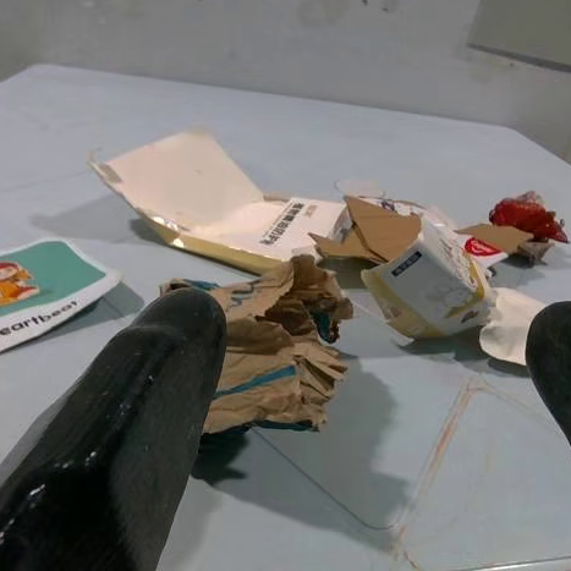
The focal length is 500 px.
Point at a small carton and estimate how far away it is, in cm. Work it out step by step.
Location: (177, 180)
Opposite edges: (123, 155), (315, 254)
Size in the image = sqrt((315 - 123)^2 + (254 - 155)^2) = 216 px
Real size: about 14.2 cm
Distance from the camera = focal length * real size / size in the image = 500 * 14.2 / 216 = 32.9 cm
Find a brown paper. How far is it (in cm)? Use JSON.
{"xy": [281, 374], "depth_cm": 14.8}
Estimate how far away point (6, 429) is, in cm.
17.8
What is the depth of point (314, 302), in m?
0.19
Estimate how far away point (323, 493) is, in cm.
18.1
